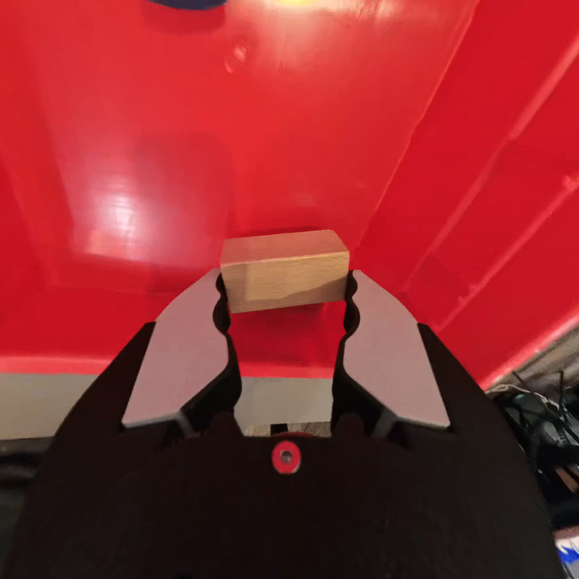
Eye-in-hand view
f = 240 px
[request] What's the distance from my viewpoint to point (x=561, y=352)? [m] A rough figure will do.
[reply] Somewhere near 1.83m.
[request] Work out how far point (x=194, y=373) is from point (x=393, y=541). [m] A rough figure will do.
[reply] It comes to 0.06m.
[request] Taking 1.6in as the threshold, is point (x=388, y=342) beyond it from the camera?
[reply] yes
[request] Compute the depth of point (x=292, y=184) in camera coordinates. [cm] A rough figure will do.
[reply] It's 13cm away.
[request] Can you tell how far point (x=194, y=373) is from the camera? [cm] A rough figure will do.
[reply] About 7cm from the camera.
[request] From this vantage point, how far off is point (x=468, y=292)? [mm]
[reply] I'd estimate 99mm.
